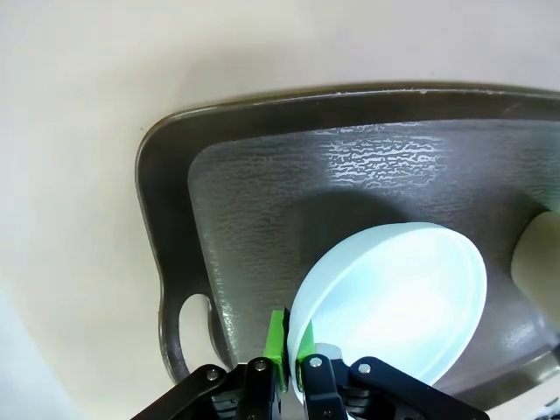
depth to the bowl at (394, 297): 16 cm
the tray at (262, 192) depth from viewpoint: 17 cm
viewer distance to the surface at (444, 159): 17 cm
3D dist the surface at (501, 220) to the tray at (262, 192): 16 cm
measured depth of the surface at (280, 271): 19 cm
